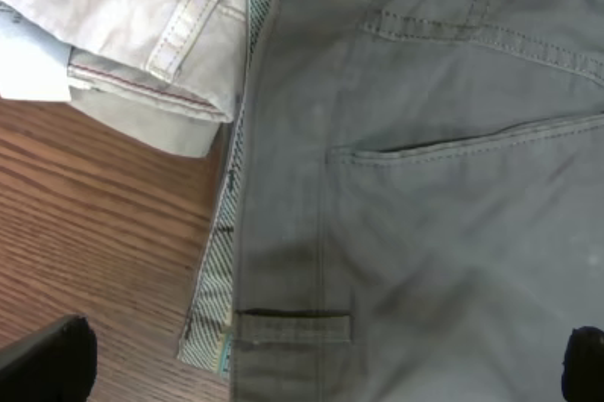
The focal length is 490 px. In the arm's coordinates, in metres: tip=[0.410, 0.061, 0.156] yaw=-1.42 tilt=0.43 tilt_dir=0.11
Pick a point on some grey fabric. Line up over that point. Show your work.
Grey fabric: at (531, 125)
Going straight down, the gripper lands at: (324, 235)
Gap right in the image ≈ 0.103 m
Gap up in the image ≈ 0.054 m
Image right, in the arm's axes = (cos(yaw), sin(yaw)) = (cos(-1.42), sin(-1.42)) = (0.150, -0.989)
Image up, in the arm's axes = (-sin(yaw), cos(yaw)) = (0.989, 0.150)
Move = gap right * image right + gap up * image up = 0.103 * (0.150, -0.989) + 0.054 * (0.989, 0.150) = (0.069, -0.094) m
New position = tip + move = (0.410, 0.061) + (0.069, -0.094) = (0.479, -0.033) m
Distance to move = sqrt(0.069^2 + (-0.094)^2) = 0.117 m
Already lined up (within 0.02 m)? 0.117 >= 0.02, so no
